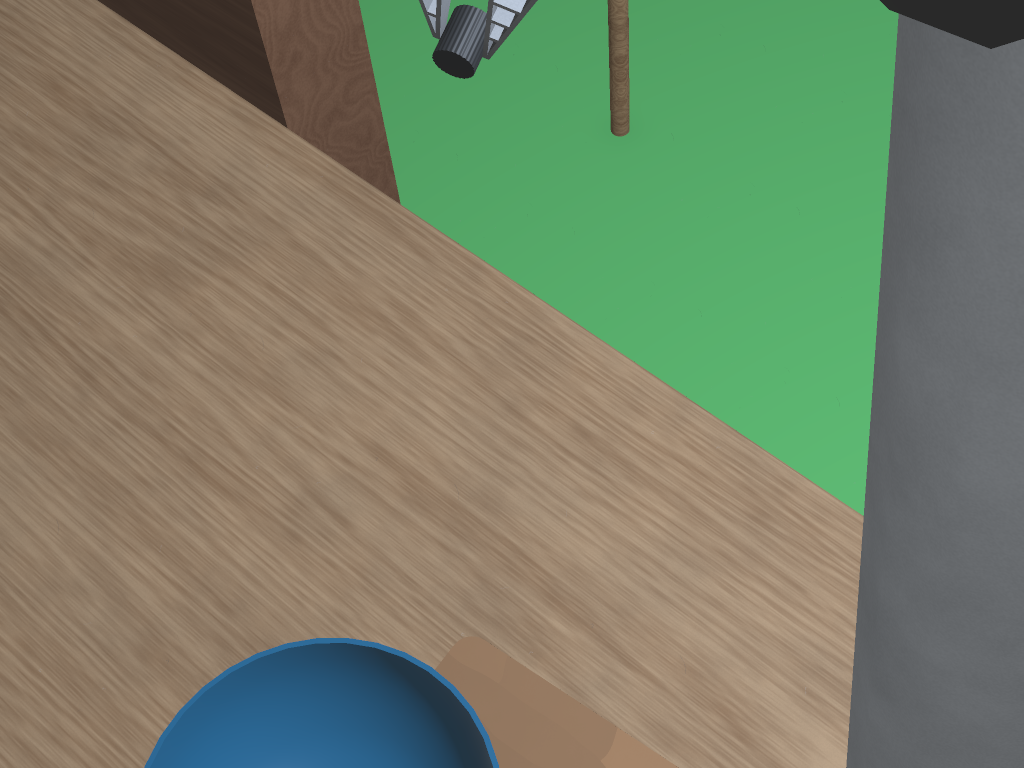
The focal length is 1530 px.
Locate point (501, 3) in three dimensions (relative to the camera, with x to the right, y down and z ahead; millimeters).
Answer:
(-4, -152, 611)

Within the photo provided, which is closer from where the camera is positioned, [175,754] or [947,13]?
[947,13]

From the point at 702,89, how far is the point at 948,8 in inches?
83.55

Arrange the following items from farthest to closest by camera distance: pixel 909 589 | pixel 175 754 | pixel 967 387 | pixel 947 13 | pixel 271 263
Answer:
pixel 271 263 → pixel 175 754 → pixel 909 589 → pixel 967 387 → pixel 947 13

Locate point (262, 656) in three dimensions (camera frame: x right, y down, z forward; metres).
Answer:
(-0.132, 0.144, 0.810)

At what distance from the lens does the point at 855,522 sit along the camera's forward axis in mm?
911

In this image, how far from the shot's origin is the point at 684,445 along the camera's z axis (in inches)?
37.32

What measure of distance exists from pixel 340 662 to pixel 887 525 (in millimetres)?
506

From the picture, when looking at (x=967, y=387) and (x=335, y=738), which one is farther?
(x=335, y=738)

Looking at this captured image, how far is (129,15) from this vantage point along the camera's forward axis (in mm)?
1504

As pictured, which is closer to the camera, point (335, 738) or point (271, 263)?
point (335, 738)

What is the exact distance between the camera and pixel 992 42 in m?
0.212

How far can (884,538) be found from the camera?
37.4 centimetres

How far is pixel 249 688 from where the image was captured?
822 millimetres

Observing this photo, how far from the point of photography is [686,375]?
202.2 centimetres

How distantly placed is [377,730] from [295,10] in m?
0.729

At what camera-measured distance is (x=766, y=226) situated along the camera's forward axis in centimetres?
214.6

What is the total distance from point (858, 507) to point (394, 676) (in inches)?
46.72

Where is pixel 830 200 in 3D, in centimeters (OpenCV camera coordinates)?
(45.1, -26.0, 216.3)

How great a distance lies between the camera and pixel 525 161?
224.1 cm

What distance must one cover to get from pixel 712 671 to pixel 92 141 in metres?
0.598

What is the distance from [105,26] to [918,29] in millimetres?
1021

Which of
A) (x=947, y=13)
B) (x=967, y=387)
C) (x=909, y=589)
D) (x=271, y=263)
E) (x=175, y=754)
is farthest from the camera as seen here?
(x=271, y=263)
